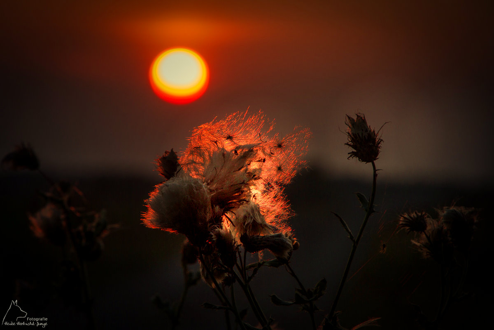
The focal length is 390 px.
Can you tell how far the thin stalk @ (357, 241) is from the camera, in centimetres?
14.1 centimetres
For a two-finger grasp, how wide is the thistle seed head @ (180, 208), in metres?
0.022 metres
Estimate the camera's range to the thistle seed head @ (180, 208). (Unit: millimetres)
142 millimetres
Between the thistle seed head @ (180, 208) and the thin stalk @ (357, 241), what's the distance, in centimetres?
6.5 centimetres
